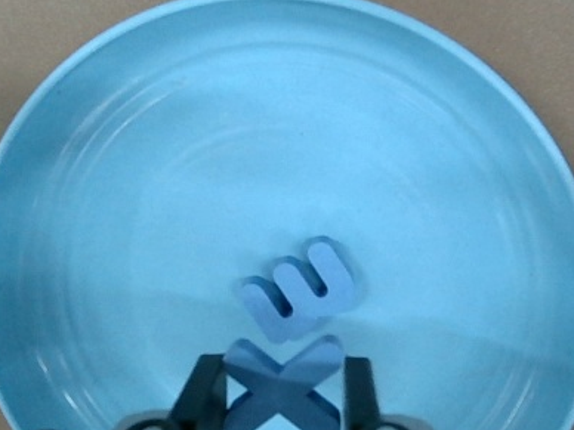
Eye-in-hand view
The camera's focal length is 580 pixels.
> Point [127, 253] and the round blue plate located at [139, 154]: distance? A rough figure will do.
36 mm
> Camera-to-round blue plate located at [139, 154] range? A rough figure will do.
191 mm
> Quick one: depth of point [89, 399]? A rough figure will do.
211 mm
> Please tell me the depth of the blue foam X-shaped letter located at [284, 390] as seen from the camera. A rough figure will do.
151 mm
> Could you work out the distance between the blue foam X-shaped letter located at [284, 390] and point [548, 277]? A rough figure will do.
87 mm
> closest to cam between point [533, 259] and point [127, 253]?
point [533, 259]
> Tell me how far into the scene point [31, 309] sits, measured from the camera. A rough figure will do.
202 mm
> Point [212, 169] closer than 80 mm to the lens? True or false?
false
